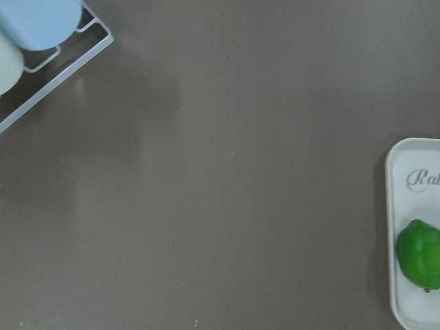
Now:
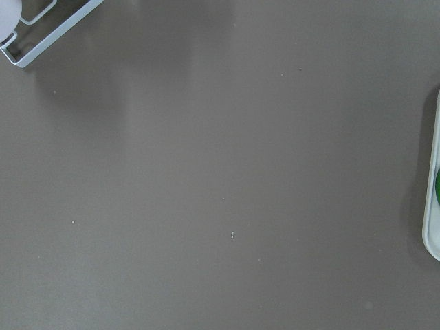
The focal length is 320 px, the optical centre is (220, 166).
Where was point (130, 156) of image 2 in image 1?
[80, 248]
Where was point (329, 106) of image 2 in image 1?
[282, 180]
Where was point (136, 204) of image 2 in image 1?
[88, 300]
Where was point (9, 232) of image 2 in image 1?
out of view
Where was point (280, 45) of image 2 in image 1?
[227, 124]
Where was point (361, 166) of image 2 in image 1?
[321, 238]
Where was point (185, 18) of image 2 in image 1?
[132, 104]
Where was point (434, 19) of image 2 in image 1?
[372, 90]
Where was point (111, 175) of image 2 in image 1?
[59, 271]
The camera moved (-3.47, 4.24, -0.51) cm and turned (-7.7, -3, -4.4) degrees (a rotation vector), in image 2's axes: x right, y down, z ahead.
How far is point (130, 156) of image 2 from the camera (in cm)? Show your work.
In image 1: (80, 248)
Lens distortion: small
Without the rotation = (80, 248) rotated by (7.7, 3, 4.4) degrees = (98, 192)
Shift in y = 192 − 156 = 36 px
Pixels from centre = 192 − 166 = 26 px
Depth = (focal length × move down − pixels from centre × move ahead) / shift = (320 × 4.24 − 26 × (-0.51)) / 36 = (1356.8 − (-13.26)) / 36 = 1370.06 / 36 = 38.1 cm
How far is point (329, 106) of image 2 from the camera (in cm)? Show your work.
In image 1: (282, 180)
Lens distortion: small
Without the rotation = (282, 180) rotated by (7.7, 3, 4.4) degrees = (300, 142)
Shift in y = 142 − 106 = 36 px
Pixels from centre = 142 − 166 = -24 px
Depth = (focal length × move down − pixels from centre × move ahead) / shift = (320 × 4.24 − (-24) × (-0.51)) / 36 = (1356.8 − 12.24) / 36 = 1344.56 / 36 = 37.3 cm
